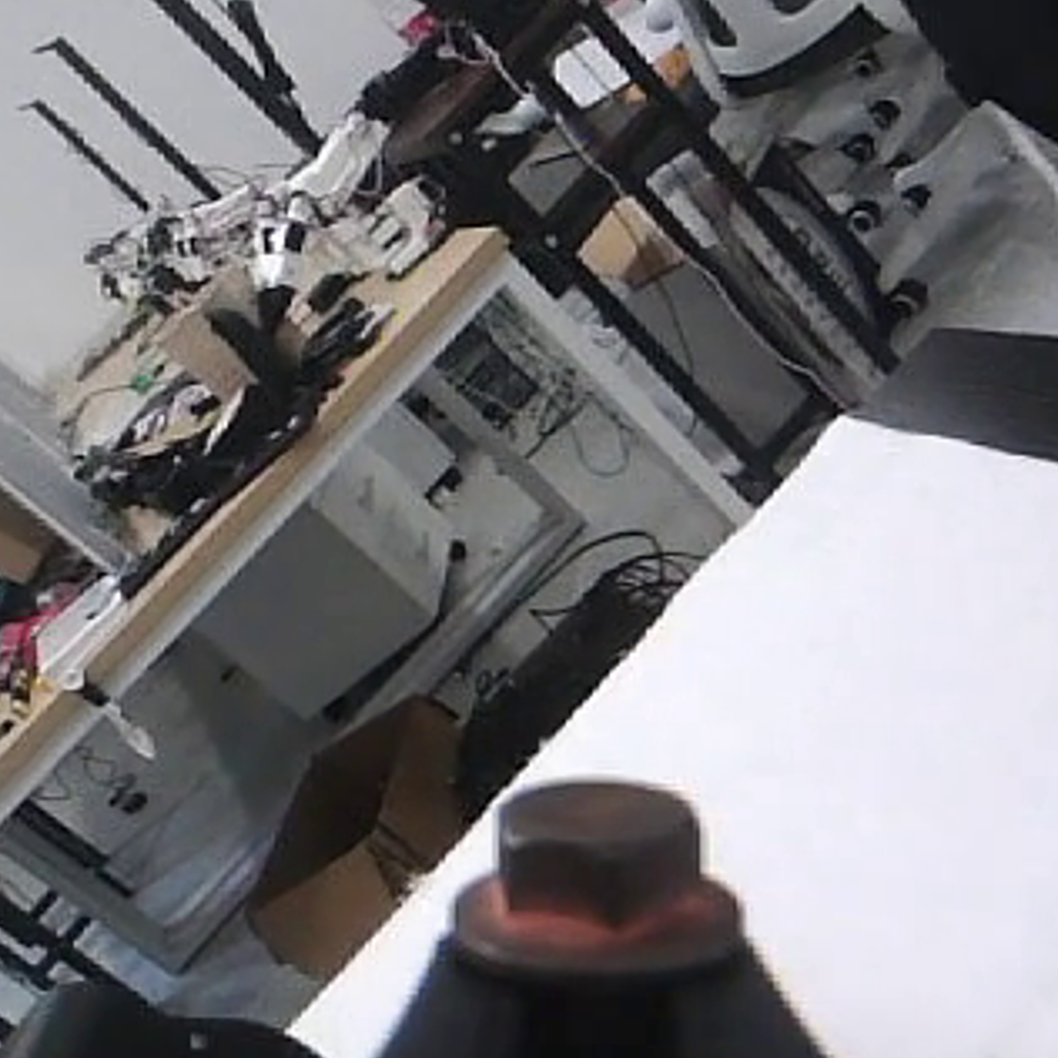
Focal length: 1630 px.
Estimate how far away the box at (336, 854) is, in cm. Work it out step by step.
Real span ≈ 41.2 cm
Endpoints: (261, 938), (454, 724)
Span in the image = sqrt((454 - 261)^2 + (938 - 724)^2) = 288 px
Distance from the camera = focal length * real span / span in the image = 1630 * 41.2 / 288 = 233.2 cm
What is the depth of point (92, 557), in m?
2.037
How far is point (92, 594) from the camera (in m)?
2.022
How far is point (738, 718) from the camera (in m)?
0.758
